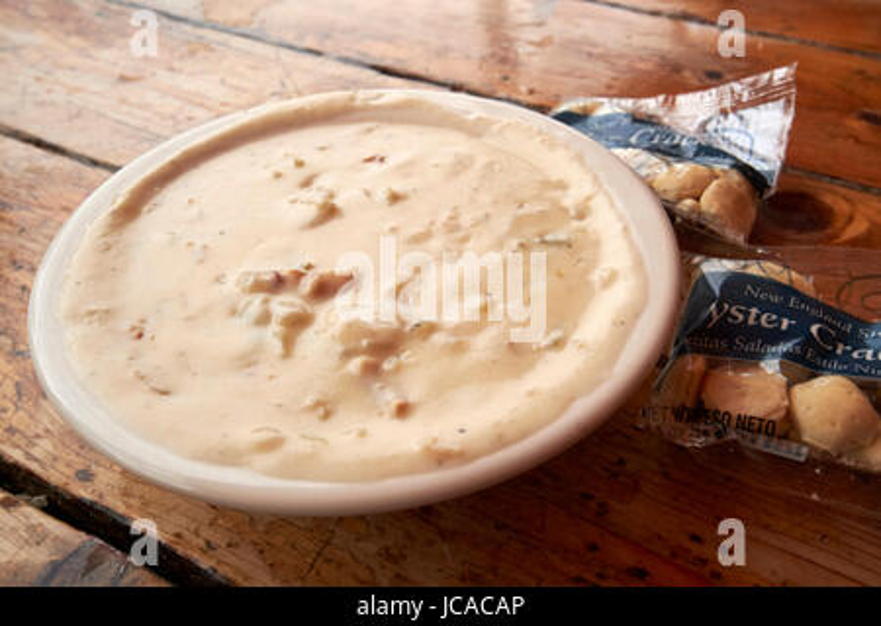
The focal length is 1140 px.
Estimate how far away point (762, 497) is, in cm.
27.3
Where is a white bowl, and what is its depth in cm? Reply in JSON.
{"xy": [363, 491], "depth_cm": 24.6}
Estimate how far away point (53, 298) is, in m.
0.299
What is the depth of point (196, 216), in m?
0.331
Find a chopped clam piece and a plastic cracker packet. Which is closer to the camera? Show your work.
Chopped clam piece: at (369, 337), depth ≈ 28.4 cm
Plastic cracker packet: at (699, 145), depth ≈ 36.4 cm
Depths: 28.4 < 36.4
Answer: chopped clam piece
